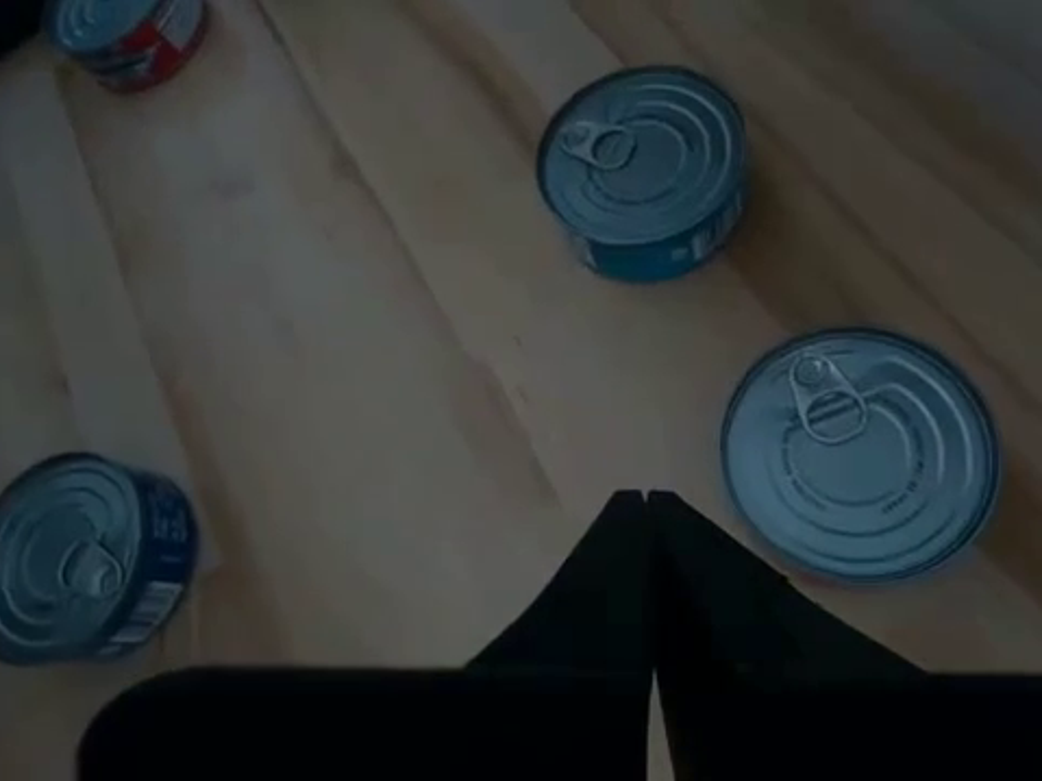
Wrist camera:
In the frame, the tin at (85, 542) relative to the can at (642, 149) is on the left.
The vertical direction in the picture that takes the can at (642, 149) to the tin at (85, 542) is down.
